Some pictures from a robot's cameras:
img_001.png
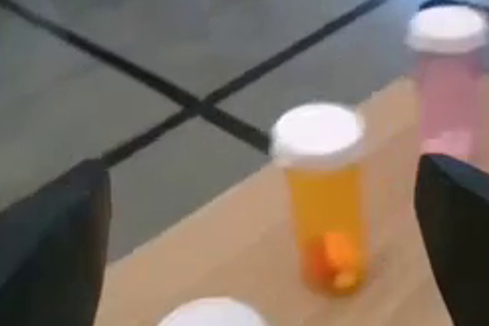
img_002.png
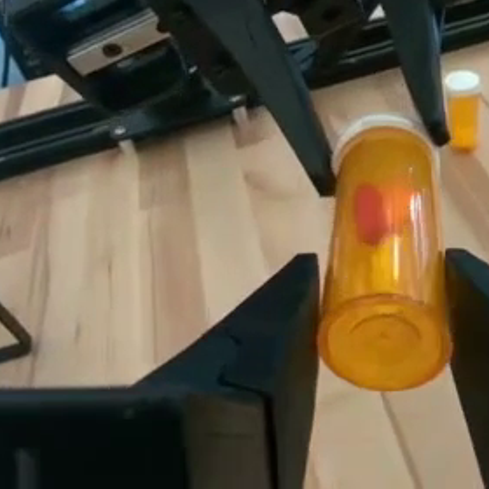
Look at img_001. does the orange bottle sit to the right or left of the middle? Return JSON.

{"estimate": "right"}

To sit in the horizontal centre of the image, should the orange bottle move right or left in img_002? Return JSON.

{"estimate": "left"}

